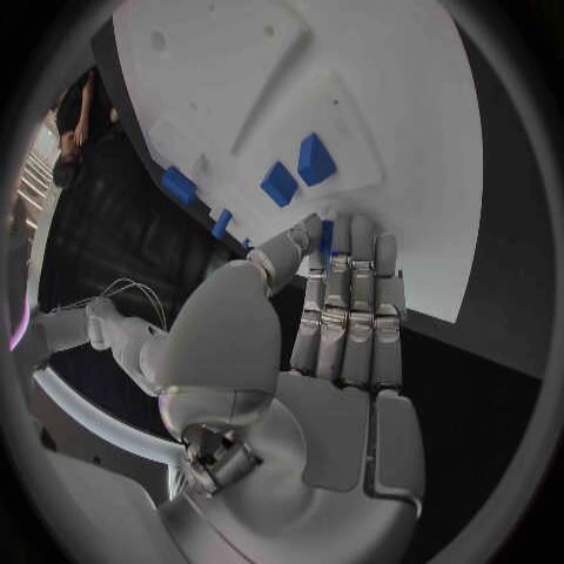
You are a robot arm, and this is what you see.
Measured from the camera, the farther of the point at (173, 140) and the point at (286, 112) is the point at (173, 140).
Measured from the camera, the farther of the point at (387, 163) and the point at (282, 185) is the point at (282, 185).
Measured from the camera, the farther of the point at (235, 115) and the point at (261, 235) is the point at (261, 235).
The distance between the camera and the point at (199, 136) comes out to 12 cm.
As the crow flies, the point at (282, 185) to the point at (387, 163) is 7 cm.
